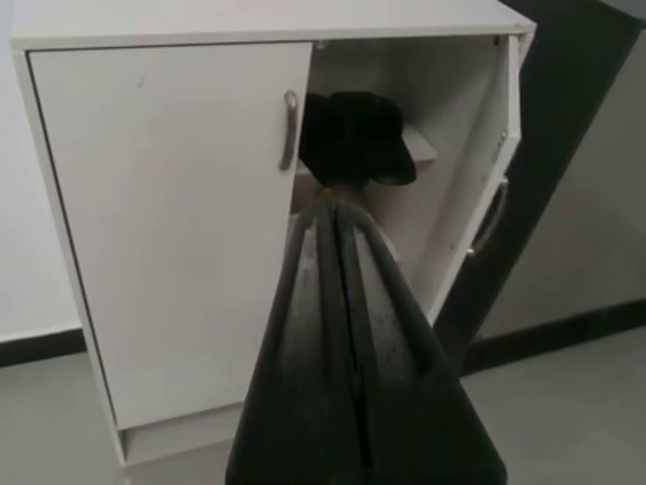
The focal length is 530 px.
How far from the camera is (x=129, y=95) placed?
47.0 cm

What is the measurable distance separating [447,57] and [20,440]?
100.8 centimetres

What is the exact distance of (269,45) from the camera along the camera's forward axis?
0.497 m

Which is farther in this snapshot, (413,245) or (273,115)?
(413,245)

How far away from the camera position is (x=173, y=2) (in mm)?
505

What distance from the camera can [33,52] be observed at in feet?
1.341

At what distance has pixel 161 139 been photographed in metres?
0.513

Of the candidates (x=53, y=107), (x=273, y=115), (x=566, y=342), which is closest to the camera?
(x=53, y=107)

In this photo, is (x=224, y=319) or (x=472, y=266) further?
(x=472, y=266)

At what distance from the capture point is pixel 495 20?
1.929ft

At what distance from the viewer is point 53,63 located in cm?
42.1

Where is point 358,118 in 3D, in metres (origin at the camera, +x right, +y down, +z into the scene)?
(0.050, -0.182, 0.779)

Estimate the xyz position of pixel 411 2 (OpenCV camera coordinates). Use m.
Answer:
(0.098, -0.269, 0.597)

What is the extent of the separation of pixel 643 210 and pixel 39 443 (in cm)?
121.0

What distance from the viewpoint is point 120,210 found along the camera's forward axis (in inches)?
21.58

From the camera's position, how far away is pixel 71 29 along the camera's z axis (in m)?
0.423

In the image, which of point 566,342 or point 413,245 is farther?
point 566,342

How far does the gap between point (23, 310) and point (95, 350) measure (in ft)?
1.383

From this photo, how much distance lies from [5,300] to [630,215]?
1167mm

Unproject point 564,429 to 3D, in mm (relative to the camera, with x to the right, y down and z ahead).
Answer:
(535, 416, 1208)

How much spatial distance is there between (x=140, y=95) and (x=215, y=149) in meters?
0.098

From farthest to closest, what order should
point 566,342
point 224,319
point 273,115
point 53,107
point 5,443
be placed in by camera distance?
point 566,342
point 5,443
point 224,319
point 273,115
point 53,107

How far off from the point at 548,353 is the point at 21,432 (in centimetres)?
118.6
